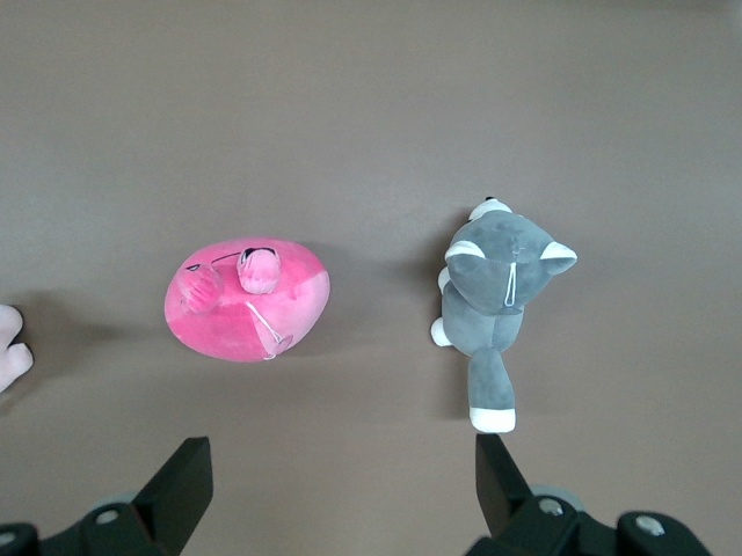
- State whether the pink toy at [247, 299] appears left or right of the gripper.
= left
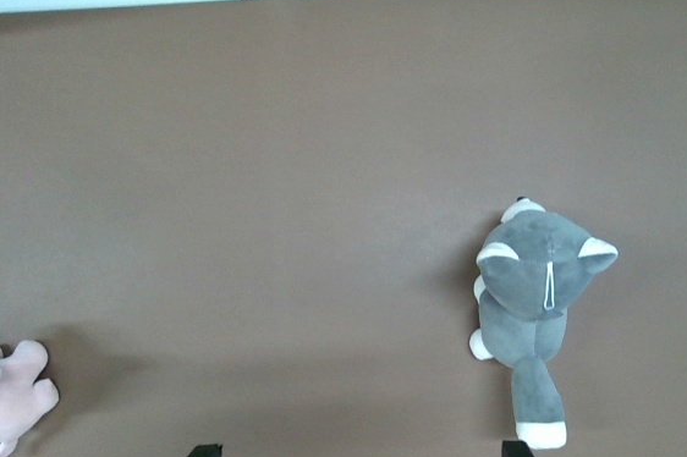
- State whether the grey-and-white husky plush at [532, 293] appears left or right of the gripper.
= right
